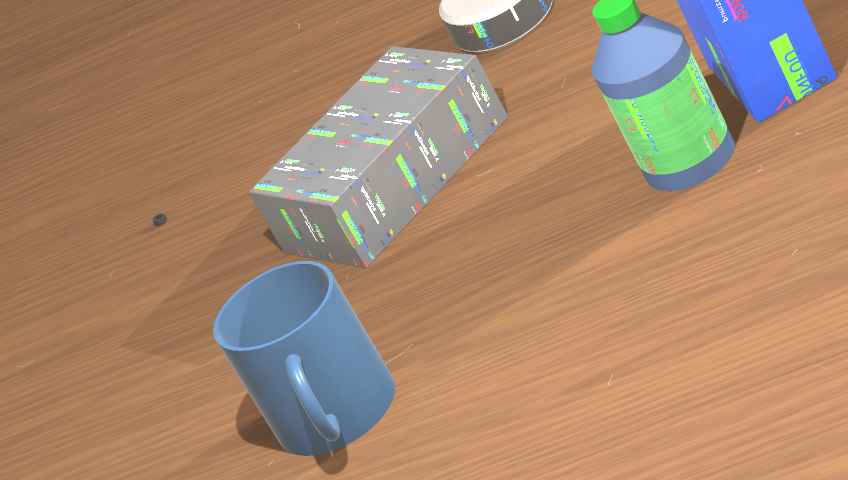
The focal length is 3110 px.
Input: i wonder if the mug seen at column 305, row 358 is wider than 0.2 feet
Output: yes
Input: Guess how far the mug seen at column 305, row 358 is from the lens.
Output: 7 feet
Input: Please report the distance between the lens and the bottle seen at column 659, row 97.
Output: 7 feet
